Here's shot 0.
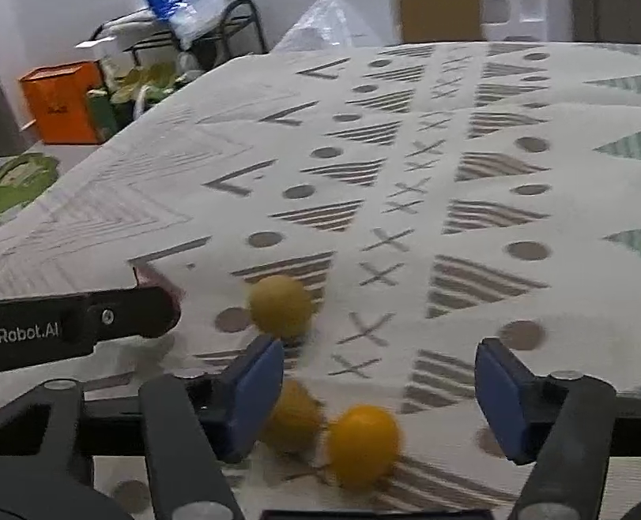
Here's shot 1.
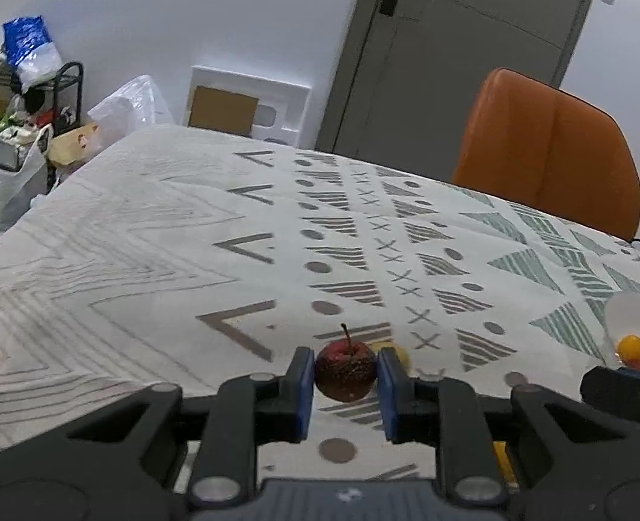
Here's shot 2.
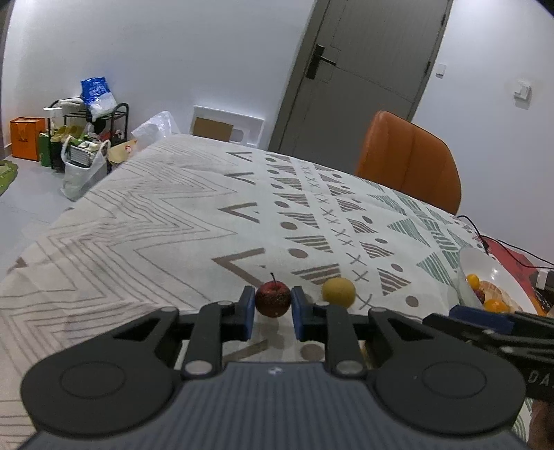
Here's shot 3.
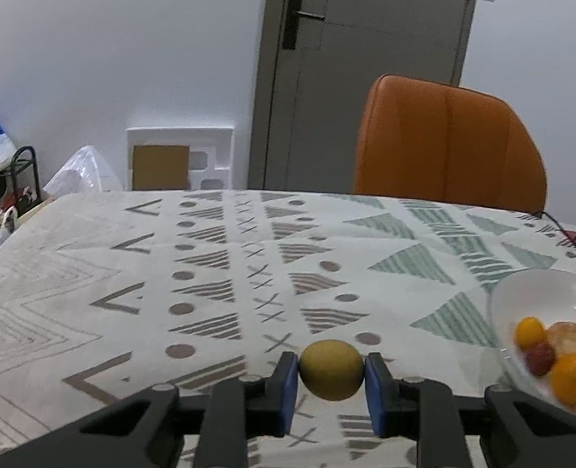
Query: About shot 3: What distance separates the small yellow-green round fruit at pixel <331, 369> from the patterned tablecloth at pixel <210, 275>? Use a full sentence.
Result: The straight-line distance between the small yellow-green round fruit at pixel <331, 369> and the patterned tablecloth at pixel <210, 275> is 7.9in.
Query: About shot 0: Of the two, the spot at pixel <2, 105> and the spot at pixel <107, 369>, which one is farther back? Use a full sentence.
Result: In terms of distance to the camera, between the spot at pixel <2, 105> and the spot at pixel <107, 369> the larger belongs to the spot at pixel <2, 105>.
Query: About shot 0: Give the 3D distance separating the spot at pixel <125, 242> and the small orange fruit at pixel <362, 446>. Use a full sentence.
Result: The direct distance between the spot at pixel <125, 242> and the small orange fruit at pixel <362, 446> works out to 8.0in.
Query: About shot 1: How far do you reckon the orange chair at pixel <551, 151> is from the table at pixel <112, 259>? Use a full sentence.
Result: Taking depth into account, the orange chair at pixel <551, 151> and the table at pixel <112, 259> are 31.9in apart.
